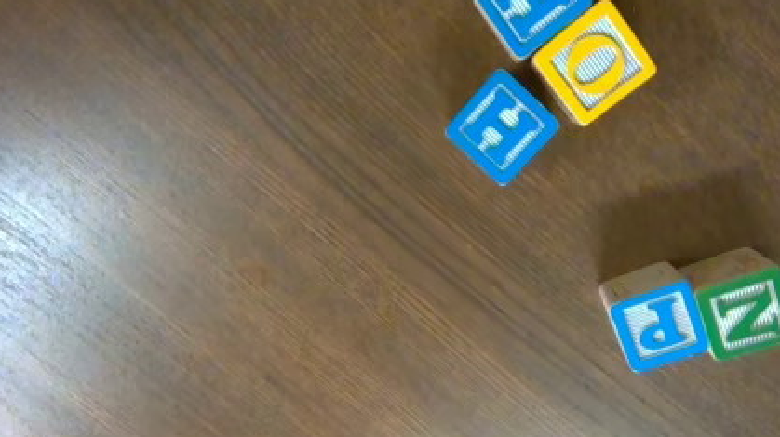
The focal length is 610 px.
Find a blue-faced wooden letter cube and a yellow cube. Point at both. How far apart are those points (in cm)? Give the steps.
Blue-faced wooden letter cube: at (501, 129), depth ~ 21.6 cm
Yellow cube: at (592, 62), depth ~ 20.4 cm
Difference across the image ~ 3.5 cm
Depth difference = 21.6 - 20.4 = 1.2 cm
Distance = sqrt(difference across the image**2 + depth difference**2) = sqrt(3.5**2 + 1.2**2) = 3.7 cm
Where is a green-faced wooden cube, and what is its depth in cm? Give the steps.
Location: (736, 281)
Edges: (725, 253), (758, 350)
Size in the image = sqrt((758 - 725)**2 + (350 - 253)**2) = 102 px
Physical size ~ 4.0 cm
Distance = focal length * physical size / size in the image = 610 * 4.0 / 102 = 23.9 cm
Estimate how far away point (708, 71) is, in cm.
22.6
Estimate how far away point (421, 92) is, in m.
0.246
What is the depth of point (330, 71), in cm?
24.9
